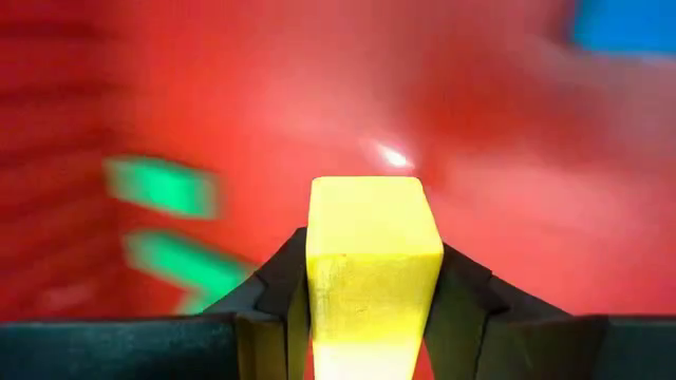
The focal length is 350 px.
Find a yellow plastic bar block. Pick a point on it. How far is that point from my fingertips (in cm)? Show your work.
Where the fingertips would meet: at (368, 246), depth ≈ 10.9 cm
Yellow plastic bar block: at (374, 249), depth ≈ 7.5 cm
Forward = object depth − fingertip depth = 7.5 − 10.9 = -3.4 cm
Right of the fingertips ≈ -0.2 cm
Down from the fingertips ≈ -0.5 cm
Straight-line distance = √(forward² + right² + down²) = √((-3.4)² + (-0.2)² + (-0.5)²) = 3.4 cm
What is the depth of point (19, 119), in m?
0.181
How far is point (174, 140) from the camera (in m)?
0.232
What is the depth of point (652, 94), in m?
0.129
